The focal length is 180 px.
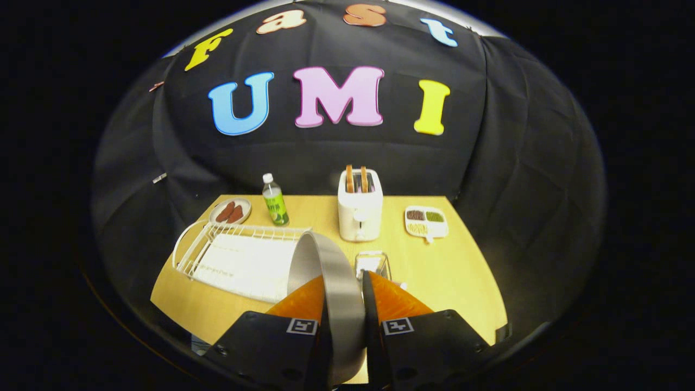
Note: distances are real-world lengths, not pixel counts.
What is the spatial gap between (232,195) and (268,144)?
367mm

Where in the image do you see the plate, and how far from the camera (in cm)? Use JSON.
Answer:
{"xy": [331, 282], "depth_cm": 10.2}

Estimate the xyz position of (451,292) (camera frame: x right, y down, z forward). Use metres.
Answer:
(0.248, 0.258, 0.340)

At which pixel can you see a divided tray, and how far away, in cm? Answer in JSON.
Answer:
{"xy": [427, 221], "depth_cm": 57.3}

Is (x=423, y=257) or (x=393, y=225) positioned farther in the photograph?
(x=393, y=225)

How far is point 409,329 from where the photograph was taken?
0.06 m

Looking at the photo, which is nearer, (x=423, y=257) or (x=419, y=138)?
(x=423, y=257)

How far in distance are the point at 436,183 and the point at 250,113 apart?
3.172ft

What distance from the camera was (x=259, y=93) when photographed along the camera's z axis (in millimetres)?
511

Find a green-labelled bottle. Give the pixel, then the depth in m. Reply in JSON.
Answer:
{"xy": [275, 201], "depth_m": 0.511}

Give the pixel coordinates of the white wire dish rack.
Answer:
(233, 254)

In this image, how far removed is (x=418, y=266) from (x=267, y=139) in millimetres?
767

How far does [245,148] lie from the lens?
657mm

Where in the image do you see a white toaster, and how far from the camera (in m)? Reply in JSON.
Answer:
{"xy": [359, 209], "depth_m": 0.450}

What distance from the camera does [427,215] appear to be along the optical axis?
0.60 m

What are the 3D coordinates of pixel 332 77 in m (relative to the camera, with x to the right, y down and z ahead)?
(-0.077, -0.551, 0.519)

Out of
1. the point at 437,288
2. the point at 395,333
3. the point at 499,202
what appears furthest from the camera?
the point at 499,202

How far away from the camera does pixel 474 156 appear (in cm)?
77.3

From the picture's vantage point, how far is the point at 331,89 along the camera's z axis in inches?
21.69

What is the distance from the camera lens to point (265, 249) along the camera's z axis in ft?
1.57

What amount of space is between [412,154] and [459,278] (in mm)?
614

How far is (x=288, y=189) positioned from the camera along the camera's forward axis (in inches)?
31.65

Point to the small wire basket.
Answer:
[372,263]
